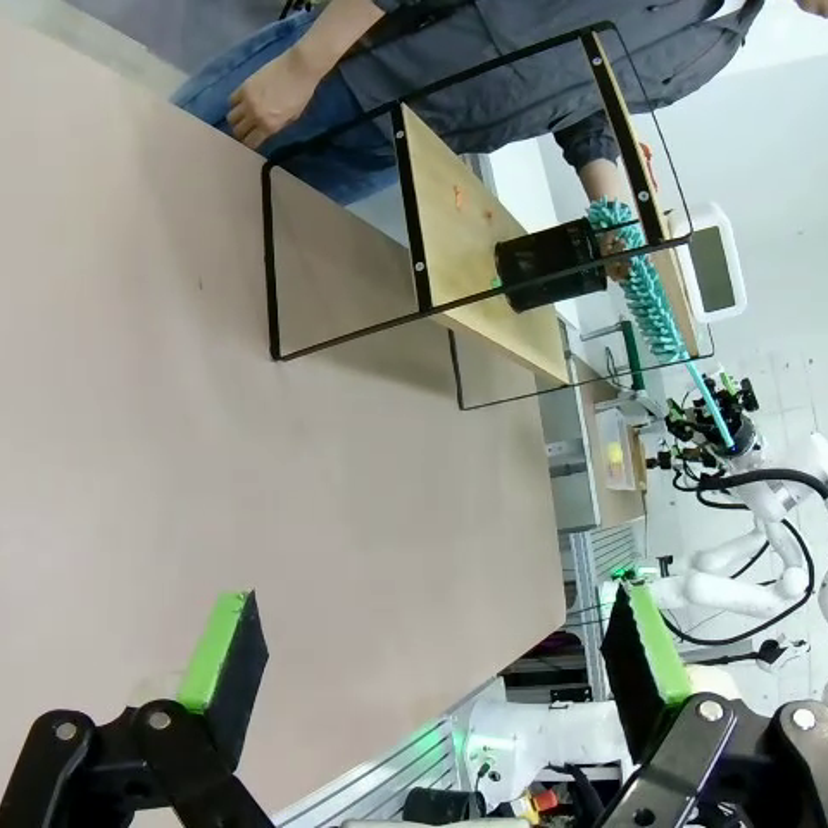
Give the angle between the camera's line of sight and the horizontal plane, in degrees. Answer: 27
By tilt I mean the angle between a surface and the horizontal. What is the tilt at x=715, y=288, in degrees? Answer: 79
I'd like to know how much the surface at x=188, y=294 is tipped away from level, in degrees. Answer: 0
